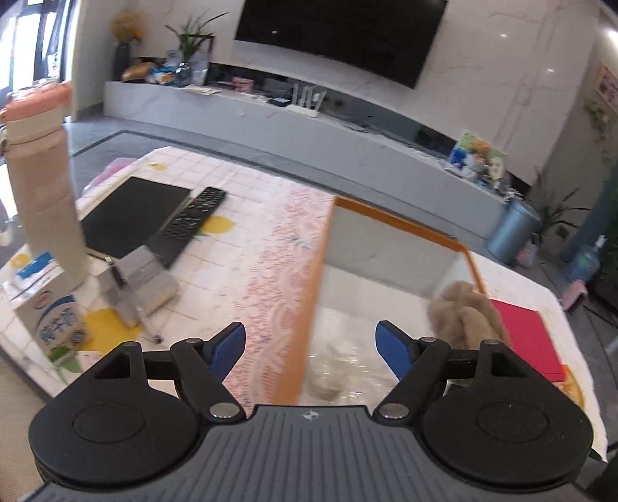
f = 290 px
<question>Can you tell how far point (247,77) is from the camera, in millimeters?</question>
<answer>1654</answer>
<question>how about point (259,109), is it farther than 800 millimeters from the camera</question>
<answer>Yes.</answer>
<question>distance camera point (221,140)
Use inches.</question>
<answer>67.6</answer>
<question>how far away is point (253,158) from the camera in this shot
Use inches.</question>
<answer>64.2</answer>
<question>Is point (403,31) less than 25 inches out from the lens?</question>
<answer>No.</answer>
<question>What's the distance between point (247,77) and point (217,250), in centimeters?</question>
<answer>176.5</answer>
